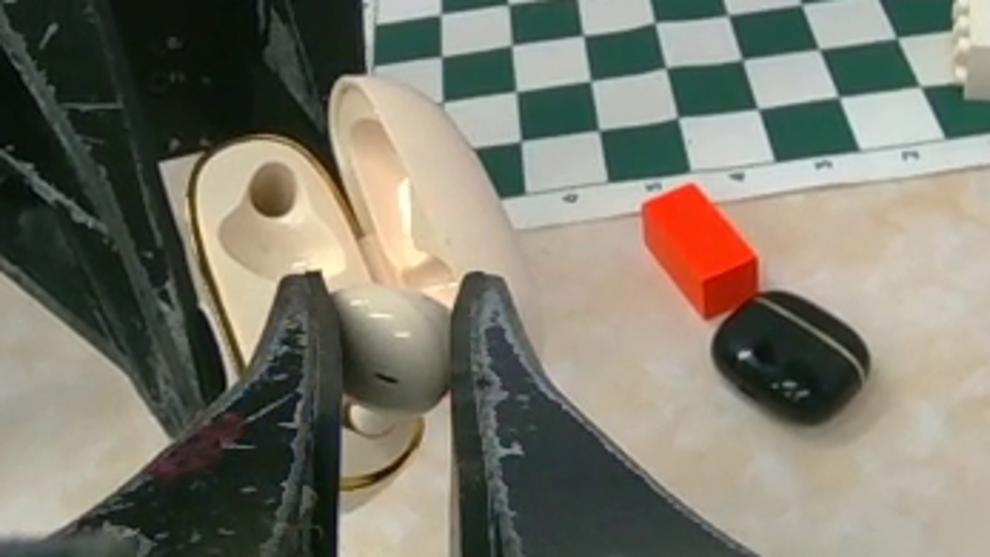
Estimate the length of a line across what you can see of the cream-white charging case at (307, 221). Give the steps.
Actual size ≈ 4.2 cm
Edges: (194, 245), (490, 184)
Size in pixels = √((490 − 194)² + (245 − 184)²) = 302 px
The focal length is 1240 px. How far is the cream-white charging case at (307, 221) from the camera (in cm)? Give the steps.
Distance = focal length × actual size / size in pixels = 1240 × 4.2 / 302 = 17.2 cm
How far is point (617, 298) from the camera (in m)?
0.51
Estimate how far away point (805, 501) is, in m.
0.43
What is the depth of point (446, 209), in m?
0.17
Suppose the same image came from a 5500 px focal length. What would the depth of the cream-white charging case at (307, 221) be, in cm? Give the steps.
Distance = focal length × actual size / size in pixels = 5500 × 4.2 / 302 = 76.5 cm
